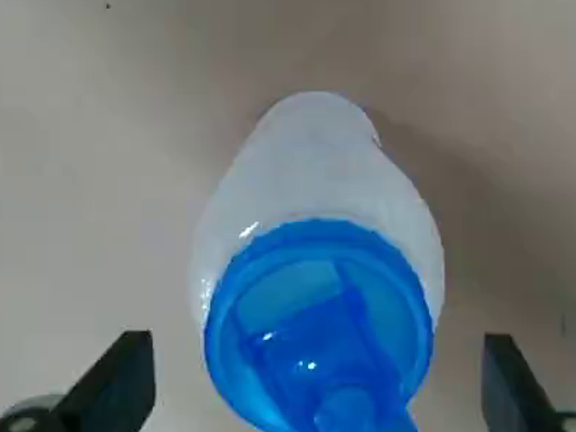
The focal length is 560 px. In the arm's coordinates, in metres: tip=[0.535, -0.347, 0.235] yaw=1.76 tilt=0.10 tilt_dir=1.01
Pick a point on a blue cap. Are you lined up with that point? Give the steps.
Blue cap: pixel (317, 331)
Spot straight below the gripper: (321, 341)
Error right in the image ≈ -0.001 m
Error up in the image ≈ 0.010 m
Image right, in the arm's axes = (cos(yaw), sin(yaw)) = (cos(1.76), sin(1.76)) = (-0.188, 0.982)
Image up, in the arm's axes = (-sin(yaw), cos(yaw)) = (-0.982, -0.188)
Move = error right × image right + error up × image up = -0.001 × (-0.188, 0.982) + 0.010 × (-0.982, -0.188) = (-0.010, -0.003) m
New position = tip + move = (0.535, -0.347) + (-0.010, -0.003) = (0.525, -0.350) m
Distance to move = √((-0.010)² + (-0.003)²) = 0.010 m
Lined up (within 0.02 m)? 0.010 < 0.02, so yes
